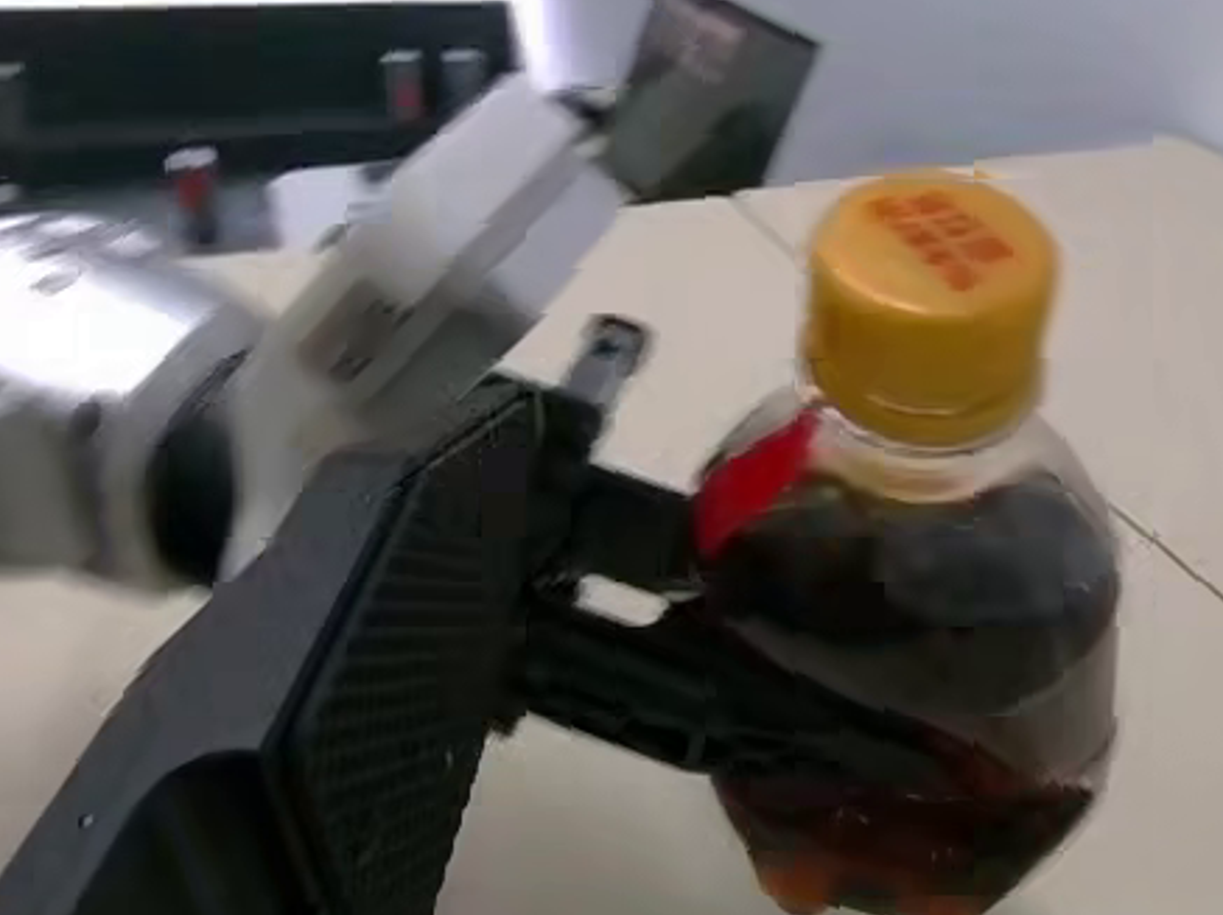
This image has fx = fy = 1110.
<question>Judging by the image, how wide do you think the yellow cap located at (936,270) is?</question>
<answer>About 24 millimetres.</answer>
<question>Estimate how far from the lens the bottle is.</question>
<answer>It's 130 millimetres away.</answer>
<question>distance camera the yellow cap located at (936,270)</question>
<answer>Looks like 112 millimetres.</answer>
